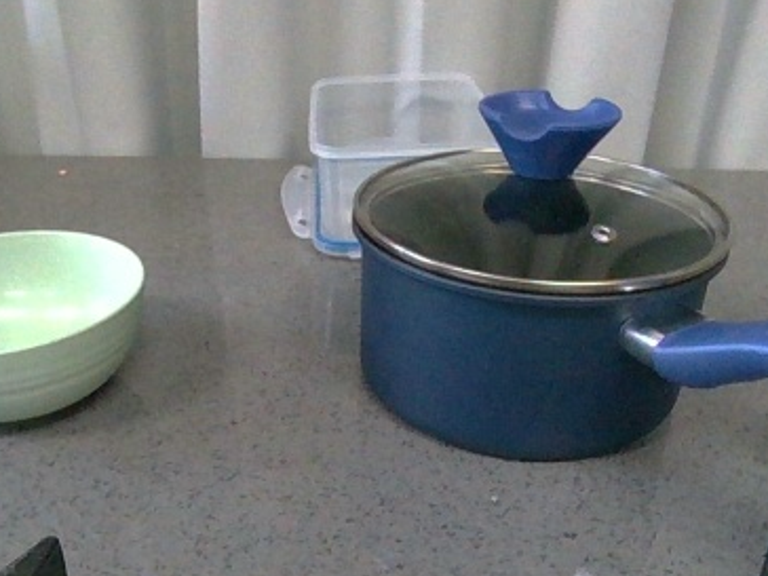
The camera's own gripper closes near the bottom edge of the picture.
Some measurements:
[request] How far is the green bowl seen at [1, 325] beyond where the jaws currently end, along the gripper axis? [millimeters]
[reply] 329 millimeters from the fingertips.
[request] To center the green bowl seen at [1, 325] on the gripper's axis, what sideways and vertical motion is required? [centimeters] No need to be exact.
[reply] Go 19 centimeters to the left and 14 centimeters down.
